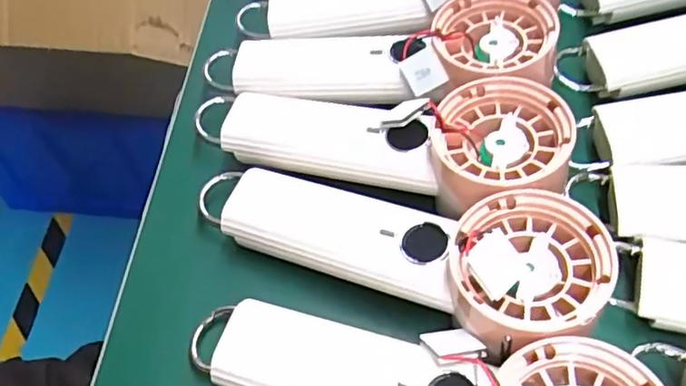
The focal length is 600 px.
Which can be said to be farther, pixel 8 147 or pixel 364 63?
pixel 8 147

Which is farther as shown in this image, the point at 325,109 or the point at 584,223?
the point at 325,109

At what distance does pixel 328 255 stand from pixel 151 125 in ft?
2.673

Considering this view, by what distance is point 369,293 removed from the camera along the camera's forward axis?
0.284 m

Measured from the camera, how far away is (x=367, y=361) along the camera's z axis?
0.246 m

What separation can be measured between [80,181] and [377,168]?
3.187ft

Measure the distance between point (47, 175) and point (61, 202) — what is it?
3.01 inches

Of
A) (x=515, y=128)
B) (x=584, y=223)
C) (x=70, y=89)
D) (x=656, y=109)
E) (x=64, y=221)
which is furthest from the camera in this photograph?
(x=64, y=221)

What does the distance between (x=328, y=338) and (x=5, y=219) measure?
3.640 feet

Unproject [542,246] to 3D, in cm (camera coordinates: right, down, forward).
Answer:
(8.3, 2.3, 25.1)

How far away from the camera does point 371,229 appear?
0.277 metres

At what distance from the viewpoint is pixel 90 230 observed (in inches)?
47.65

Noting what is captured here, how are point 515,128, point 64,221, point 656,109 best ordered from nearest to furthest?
1. point 515,128
2. point 656,109
3. point 64,221

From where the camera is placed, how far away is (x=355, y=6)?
371mm

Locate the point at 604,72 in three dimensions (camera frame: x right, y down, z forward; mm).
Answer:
(150, -69, 346)

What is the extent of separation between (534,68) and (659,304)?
12.4 centimetres

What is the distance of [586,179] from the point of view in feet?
1.039

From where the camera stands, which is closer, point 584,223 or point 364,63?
point 584,223

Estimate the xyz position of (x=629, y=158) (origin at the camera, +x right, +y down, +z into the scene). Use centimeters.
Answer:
(14.6, -1.8, 30.8)

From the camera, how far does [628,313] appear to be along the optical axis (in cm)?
28.2

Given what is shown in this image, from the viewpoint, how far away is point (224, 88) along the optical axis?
34.7cm

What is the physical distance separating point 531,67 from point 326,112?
0.108 meters

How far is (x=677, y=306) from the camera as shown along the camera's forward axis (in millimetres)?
268
